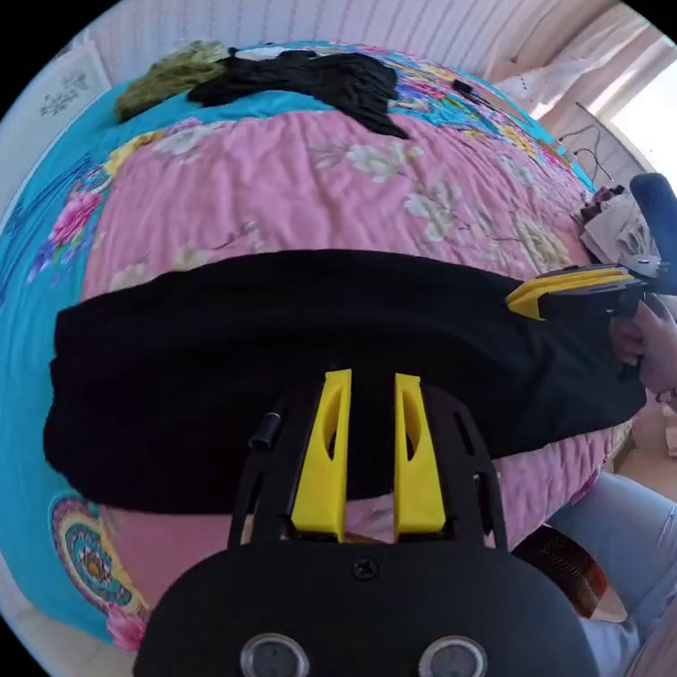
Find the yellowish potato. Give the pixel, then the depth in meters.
I can't answer that: there isn't a yellowish potato in the photo.

